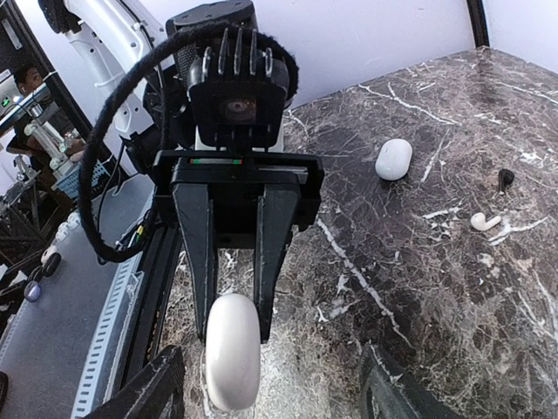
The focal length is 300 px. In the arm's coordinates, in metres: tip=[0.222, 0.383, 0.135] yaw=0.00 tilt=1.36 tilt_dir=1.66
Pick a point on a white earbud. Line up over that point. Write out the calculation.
White earbud: pixel (479, 223)
Going straight down, the gripper lands: below the image
Error right in the image ≈ 0.152 m
Error up in the image ≈ 0.126 m
Image right, in the arm's axes = (cos(yaw), sin(yaw)) = (cos(0.00), sin(0.00)) = (1.000, 0.000)
Image up, in the arm's axes = (-sin(yaw), cos(yaw)) = (0.000, 1.000)
Move = error right × image right + error up × image up = 0.152 × (1.000, 0.000) + 0.126 × (0.000, 1.000) = (0.152, 0.126) m
Target = tip + move = (0.222, 0.383) + (0.152, 0.126) = (0.374, 0.509) m
Distance to move = √(0.152² + 0.126²) = 0.197 m
Lined up already (within 0.02 m)? 0.197 ≥ 0.02, so no
